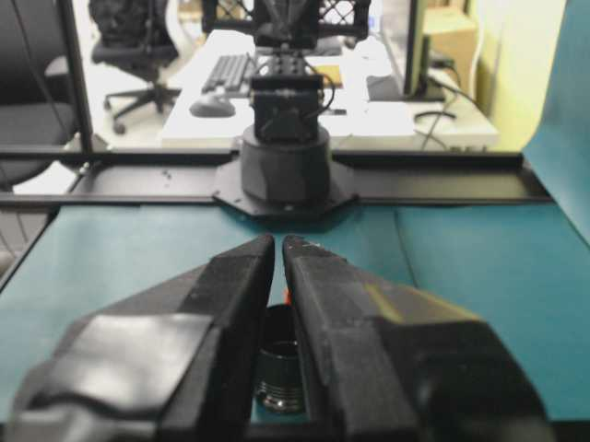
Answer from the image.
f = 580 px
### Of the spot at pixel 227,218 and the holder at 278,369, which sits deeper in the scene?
The spot at pixel 227,218

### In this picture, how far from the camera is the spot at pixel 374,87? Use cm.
142.3 centimetres

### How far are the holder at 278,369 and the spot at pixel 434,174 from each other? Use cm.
55.1 centimetres

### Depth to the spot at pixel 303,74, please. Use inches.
27.1 inches

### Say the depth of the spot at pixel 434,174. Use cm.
91.5 centimetres

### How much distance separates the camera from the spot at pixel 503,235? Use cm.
75.2 centimetres

